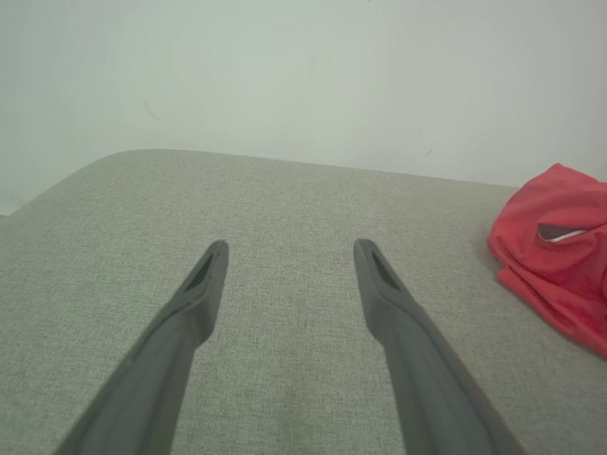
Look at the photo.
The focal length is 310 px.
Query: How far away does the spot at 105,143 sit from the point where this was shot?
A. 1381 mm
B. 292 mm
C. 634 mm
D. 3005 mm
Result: C
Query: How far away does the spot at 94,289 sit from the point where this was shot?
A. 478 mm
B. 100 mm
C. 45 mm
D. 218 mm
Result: D
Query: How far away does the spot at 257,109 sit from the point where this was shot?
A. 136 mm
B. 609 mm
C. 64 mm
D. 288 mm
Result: B
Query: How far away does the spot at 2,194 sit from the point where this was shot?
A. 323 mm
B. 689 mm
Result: B
